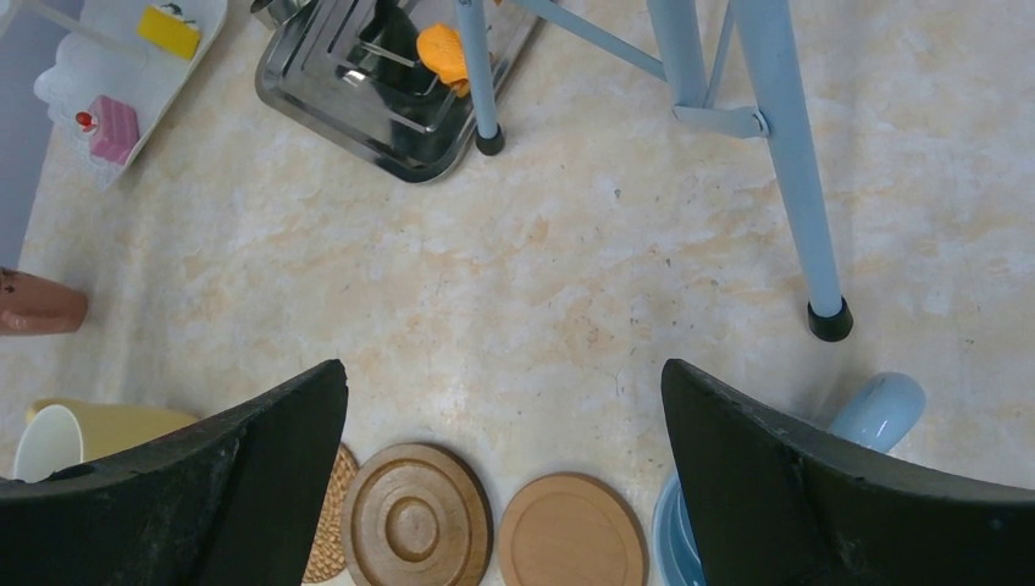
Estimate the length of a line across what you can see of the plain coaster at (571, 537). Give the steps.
True size ≈ 8.6 cm
Opposite edges: (501, 529), (641, 529)
Size in the image = 641 - 501 = 140 px
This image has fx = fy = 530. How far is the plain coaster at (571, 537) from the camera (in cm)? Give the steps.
Distance from the camera = focal length · true size / size in the image = 530 · 8.6 / 140 = 32.6 cm
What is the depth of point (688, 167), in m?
0.323
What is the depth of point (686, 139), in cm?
32.6
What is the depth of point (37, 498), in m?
0.052
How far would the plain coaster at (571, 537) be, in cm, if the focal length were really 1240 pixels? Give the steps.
Distance from the camera = focal length · true size / size in the image = 1240 · 8.6 / 140 = 76.2 cm
